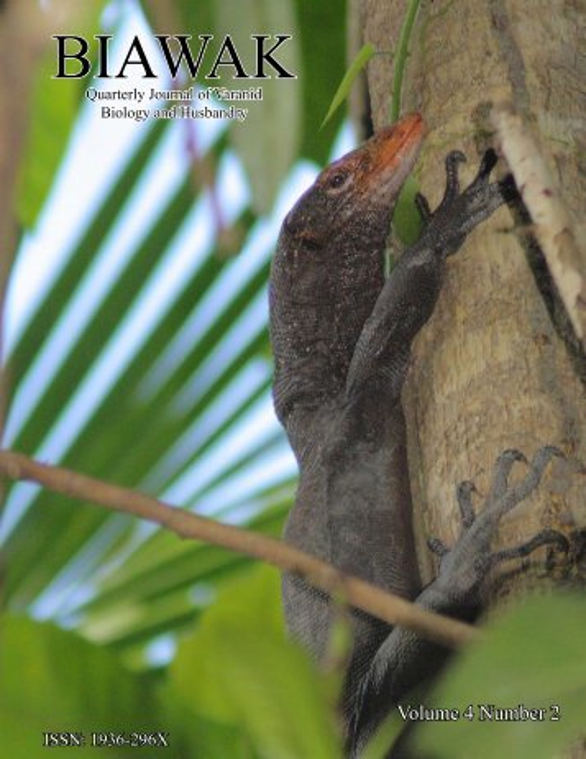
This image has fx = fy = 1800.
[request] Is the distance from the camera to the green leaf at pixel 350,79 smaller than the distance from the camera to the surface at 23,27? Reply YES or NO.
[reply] NO
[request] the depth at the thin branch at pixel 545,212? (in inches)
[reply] 25.2 inches
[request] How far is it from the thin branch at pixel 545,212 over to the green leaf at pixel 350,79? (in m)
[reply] 0.193 metres
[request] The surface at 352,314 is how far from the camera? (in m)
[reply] 1.058 metres
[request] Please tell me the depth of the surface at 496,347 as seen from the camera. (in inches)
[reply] 29.9 inches
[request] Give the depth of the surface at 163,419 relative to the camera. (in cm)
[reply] 110.9 centimetres
